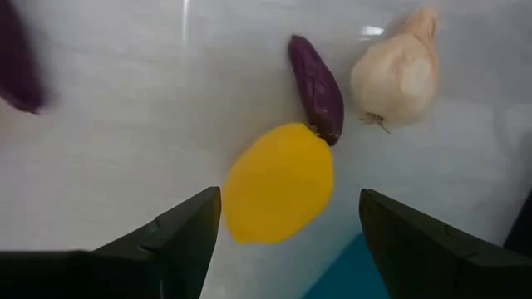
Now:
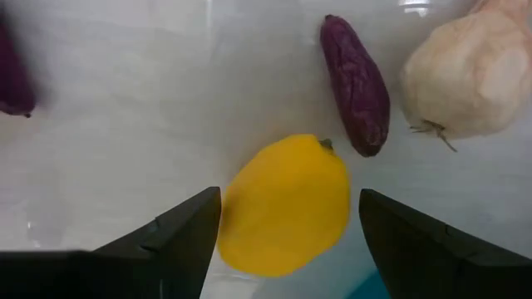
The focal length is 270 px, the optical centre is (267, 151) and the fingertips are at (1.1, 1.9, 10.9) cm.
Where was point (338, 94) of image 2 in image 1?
[303, 95]
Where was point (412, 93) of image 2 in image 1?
[357, 92]
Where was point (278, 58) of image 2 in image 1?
[254, 68]
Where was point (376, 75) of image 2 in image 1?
[332, 80]
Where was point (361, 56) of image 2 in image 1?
[319, 66]
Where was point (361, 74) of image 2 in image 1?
[319, 79]
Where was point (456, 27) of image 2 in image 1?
[384, 45]
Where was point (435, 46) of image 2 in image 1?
[370, 58]
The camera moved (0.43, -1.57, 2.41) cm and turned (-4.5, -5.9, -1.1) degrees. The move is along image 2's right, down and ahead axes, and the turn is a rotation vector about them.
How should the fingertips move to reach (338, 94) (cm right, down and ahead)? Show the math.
In image 1: (303, 95)
Lens distortion: small
Without the rotation = (303, 95) rotated by (4.5, 5.9, 1.1) degrees = (334, 72)
Disparity in y = 72 − 94 = -22 px
Pixels from centre = 72 − 151 = -79 px
Depth = (focal length × move down − pixels from centre × move ahead) / disparity = (270 × (-1.57) − (-79) × 2.41) / (-22) = (-423.9 − (-190.39)) / (-22) = -233.51 / (-22) = 10.6 cm
Right of the camera = (x − centre x) × depth / focal length = (338 − 267) × 10.6 / 270 = 2.8 cm
Down from the camera = (y − centre y) × depth / focal length = (94 − 151) × 10.6 / 270 = -2.2 cm
From the fingertips = (right, down, depth) − fingertips = (2.8, -2.2, 10.6) − (1.1, 1.9, 10.9) = (1.7, -4.1, -0.3) cm
Would the fingertips close on that exact spot? no
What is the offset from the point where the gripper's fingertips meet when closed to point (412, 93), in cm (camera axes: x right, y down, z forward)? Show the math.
In image 1: (357, 92)
Lens distortion: small
Without the rotation = (357, 92) rotated by (4.5, 5.9, 1.1) degrees = (393, 68)
Disparity in y = 68 − 93 = -25 px
Pixels from centre = 68 − 151 = -83 px
Depth = (focal length × move down − pixels from centre × move ahead) / disparity = (270 × (-1.57) − (-83) × 2.41) / (-25) = (-423.9 − (-200.03)) / (-25) = -223.87 / (-25) = 9.0 cm
Right of the camera = (x − centre x) × depth / focal length = (412 − 267) × 9.0 / 270 = 4.8 cm
Down from the camera = (y − centre y) × depth / focal length = (93 − 151) × 9.0 / 270 = -1.9 cm
From the fingertips = (right, down, depth) − fingertips = (4.8, -1.9, 9.0) − (1.1, 1.9, 10.9) = (3.7, -3.8, -1.9) cm
Would the fingertips close on that exact spot? no
